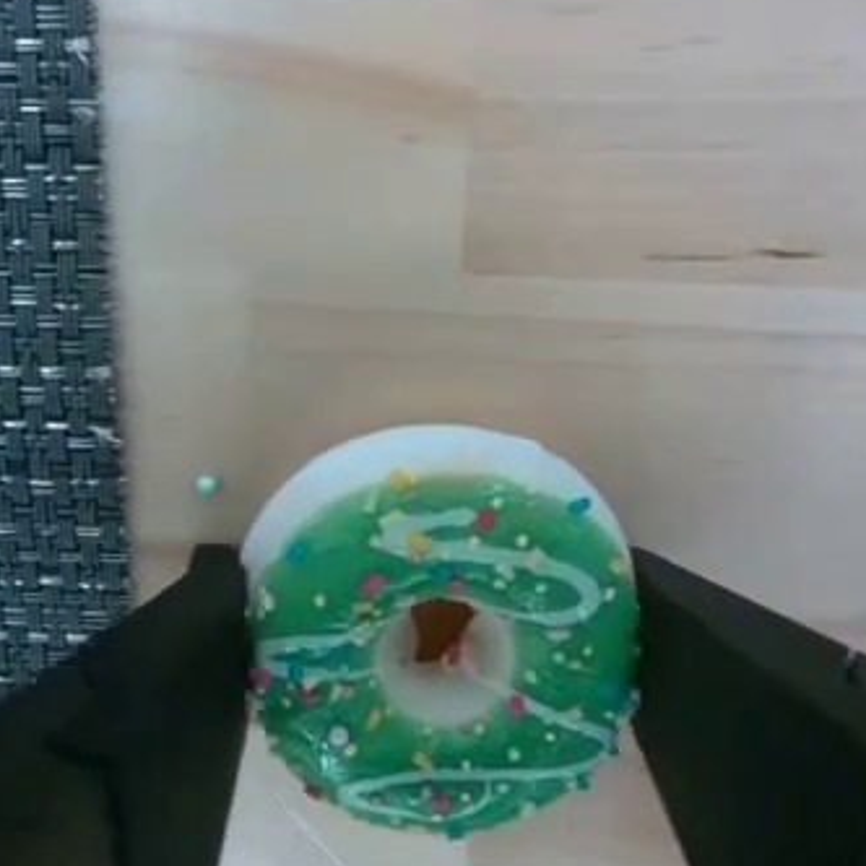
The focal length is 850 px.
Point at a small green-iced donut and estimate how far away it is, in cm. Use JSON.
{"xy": [438, 511], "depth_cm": 8.5}
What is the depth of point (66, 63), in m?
0.092
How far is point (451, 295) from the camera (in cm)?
10.0
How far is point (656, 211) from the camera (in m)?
0.097
